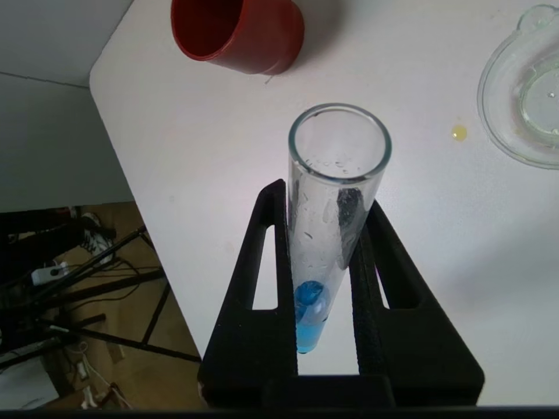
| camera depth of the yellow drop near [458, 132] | 27 centimeters |
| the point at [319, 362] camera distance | 36 centimeters |
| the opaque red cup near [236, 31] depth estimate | 27 centimeters |
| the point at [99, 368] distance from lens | 216 centimeters |
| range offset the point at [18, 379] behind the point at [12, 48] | 172 centimeters |
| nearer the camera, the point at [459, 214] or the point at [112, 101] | the point at [459, 214] |
